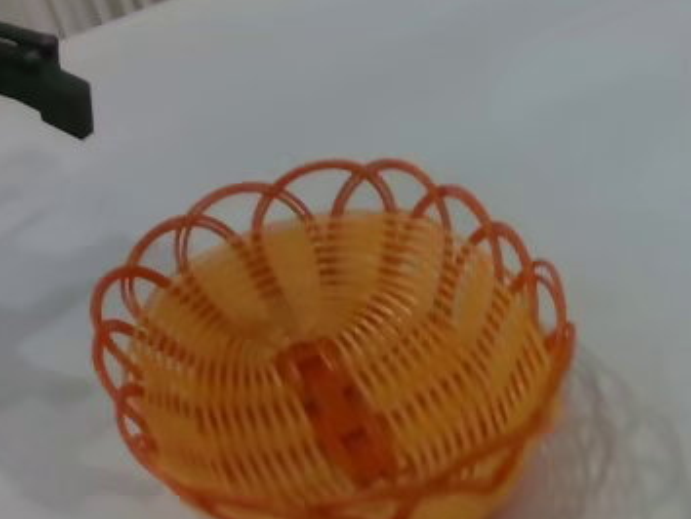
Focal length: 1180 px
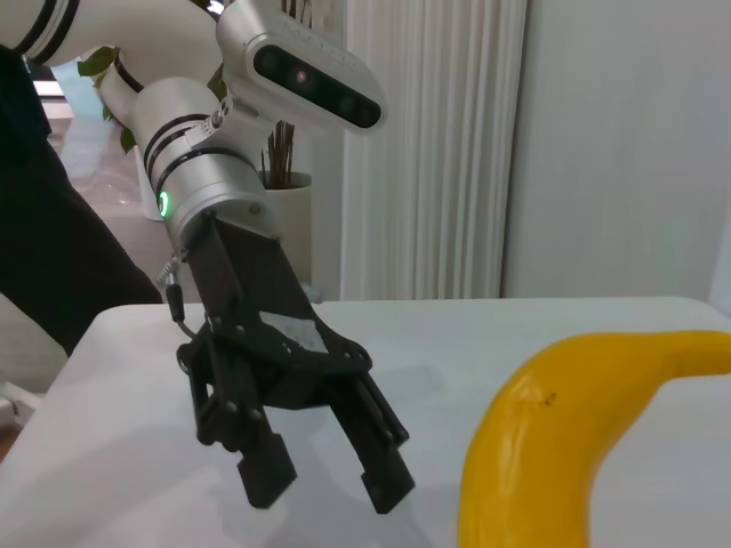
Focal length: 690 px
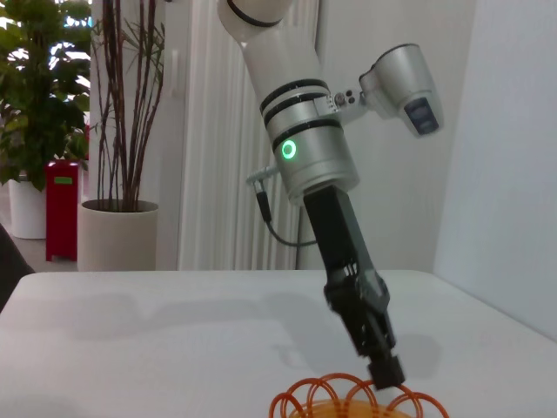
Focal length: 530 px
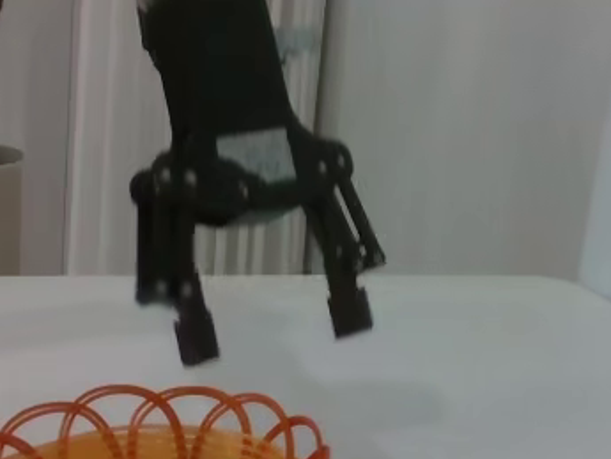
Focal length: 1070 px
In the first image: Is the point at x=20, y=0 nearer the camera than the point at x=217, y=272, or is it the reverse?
point at x=217, y=272
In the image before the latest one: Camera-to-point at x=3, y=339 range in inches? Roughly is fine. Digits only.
20
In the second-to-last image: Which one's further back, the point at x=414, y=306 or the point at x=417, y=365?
point at x=414, y=306
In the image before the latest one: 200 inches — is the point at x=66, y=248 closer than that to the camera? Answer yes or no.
yes
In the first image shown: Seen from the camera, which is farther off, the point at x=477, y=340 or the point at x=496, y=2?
point at x=496, y=2
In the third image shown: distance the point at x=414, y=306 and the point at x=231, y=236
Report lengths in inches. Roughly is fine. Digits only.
48
